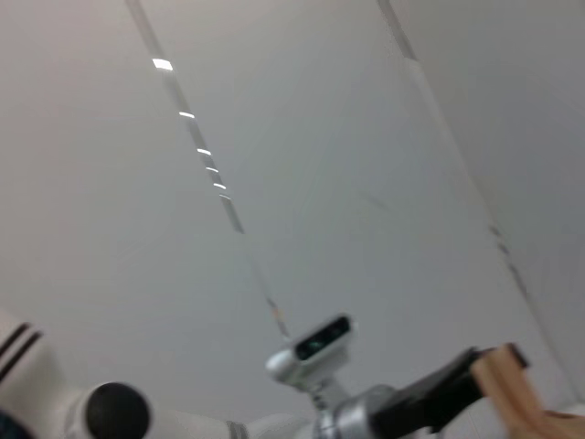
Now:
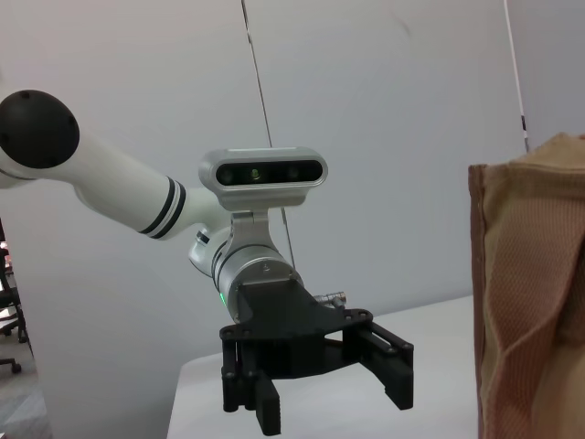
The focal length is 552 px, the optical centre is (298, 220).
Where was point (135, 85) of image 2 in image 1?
[142, 311]
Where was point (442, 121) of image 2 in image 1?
[422, 271]
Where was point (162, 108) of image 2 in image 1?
[169, 325]
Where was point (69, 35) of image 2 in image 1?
[77, 282]
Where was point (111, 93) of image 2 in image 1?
[121, 324]
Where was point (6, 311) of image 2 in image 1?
out of view
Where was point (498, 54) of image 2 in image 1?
[456, 202]
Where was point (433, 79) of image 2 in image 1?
[404, 237]
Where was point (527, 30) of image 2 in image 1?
[476, 178]
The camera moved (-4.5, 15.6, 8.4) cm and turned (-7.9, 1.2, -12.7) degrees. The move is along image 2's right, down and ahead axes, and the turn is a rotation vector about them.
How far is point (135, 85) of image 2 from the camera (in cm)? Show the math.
Same point in image 1: (142, 311)
Lens distortion: small
Corrected for the turn = (142, 311) rotated by (7.9, -1.2, 12.7) degrees = (123, 197)
Disparity in y = 197 − 85 = 112 px
Pixels from centre = 197 − 220 = -23 px
Depth = (focal length × move down − pixels from centre × move ahead) ÷ disparity = (552 × 15.6 − (-23) × 8.4) ÷ 112 = (8611.2 − (-193.2)) ÷ 112 = 8804.4 ÷ 112 = 78.6 cm
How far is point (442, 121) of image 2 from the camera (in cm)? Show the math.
Same point in image 1: (422, 271)
Lens distortion: small
Corrected for the turn = (422, 271) rotated by (7.9, -1.2, 12.7) degrees = (404, 220)
Disparity in y = 220 − 121 = 99 px
Pixels from centre = 220 − 220 = 0 px
Depth = (focal length × move down − pixels from centre × move ahead) ÷ disparity = (552 × 15.6 − 0 × 8.4) ÷ 99 = (8611.2 − 0) ÷ 99 = 8611.2 ÷ 99 = 87.0 cm
